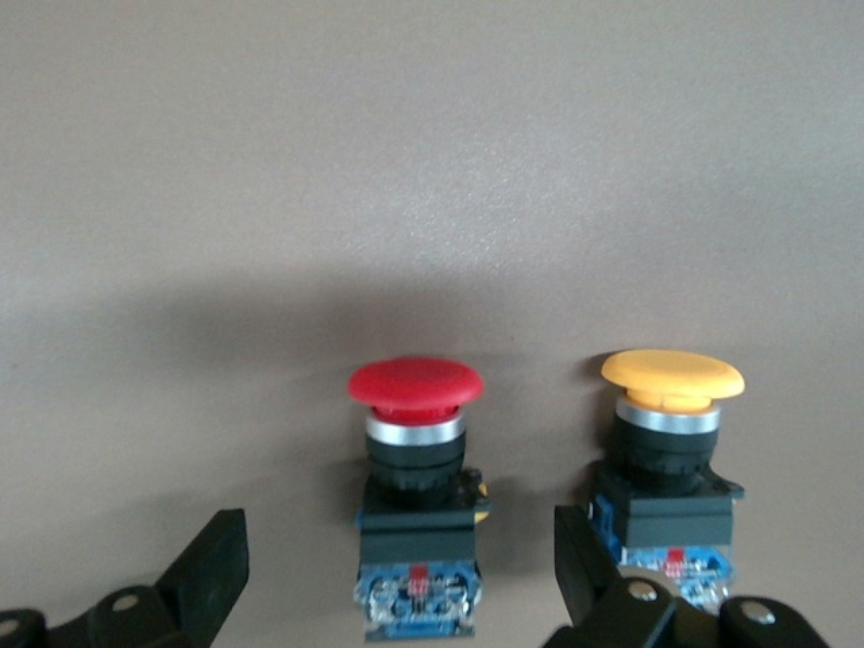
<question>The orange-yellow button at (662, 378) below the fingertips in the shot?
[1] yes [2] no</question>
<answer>[2]</answer>
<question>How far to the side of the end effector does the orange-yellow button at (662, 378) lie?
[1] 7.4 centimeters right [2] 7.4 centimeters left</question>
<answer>[1]</answer>
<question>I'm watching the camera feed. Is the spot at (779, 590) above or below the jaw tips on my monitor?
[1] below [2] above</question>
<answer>[1]</answer>
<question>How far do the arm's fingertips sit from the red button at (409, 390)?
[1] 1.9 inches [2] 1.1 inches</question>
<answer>[1]</answer>
